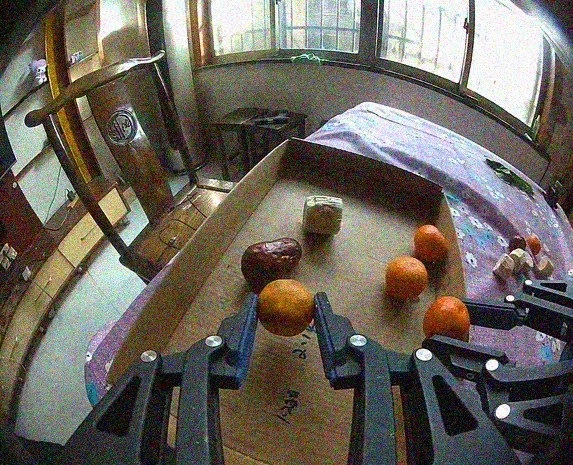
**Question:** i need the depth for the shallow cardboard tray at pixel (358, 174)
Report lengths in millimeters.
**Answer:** The shallow cardboard tray at pixel (358, 174) appears at a camera distance of 247mm.

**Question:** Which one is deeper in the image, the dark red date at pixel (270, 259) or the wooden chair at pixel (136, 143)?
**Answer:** Of the pair the wooden chair at pixel (136, 143) and the dark red date at pixel (270, 259), the one farther out is the wooden chair.

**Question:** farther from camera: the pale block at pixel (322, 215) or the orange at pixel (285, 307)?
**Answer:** Seen from the camera, of the pale block at pixel (322, 215) and the orange at pixel (285, 307) the further one is the pale block.

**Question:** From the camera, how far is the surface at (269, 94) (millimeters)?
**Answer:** Looking through the camera, the surface at (269, 94) is about 1279mm away.

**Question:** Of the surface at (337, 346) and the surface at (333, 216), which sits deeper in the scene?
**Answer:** Of the two, the surface at (337, 346) and the surface at (333, 216), the farther is the surface at (333, 216).

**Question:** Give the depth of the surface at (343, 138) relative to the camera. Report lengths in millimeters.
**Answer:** From the viewpoint of this photo, the surface at (343, 138) is 346mm away.

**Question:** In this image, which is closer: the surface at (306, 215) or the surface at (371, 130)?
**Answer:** Of the surface at (306, 215) and the surface at (371, 130), the one in front from the camera's view is the surface at (306, 215).

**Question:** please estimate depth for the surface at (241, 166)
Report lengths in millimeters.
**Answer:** The surface at (241, 166) sits 1435mm from the camera.

